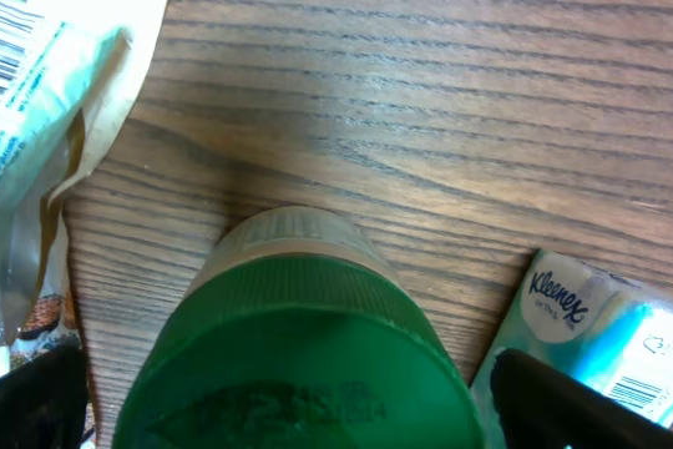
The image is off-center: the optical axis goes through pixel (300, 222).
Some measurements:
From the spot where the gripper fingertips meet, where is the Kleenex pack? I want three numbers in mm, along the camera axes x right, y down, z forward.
(81, -8, 17)
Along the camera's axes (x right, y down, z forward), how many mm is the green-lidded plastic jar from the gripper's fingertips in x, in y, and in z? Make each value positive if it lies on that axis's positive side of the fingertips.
(0, -14, -34)
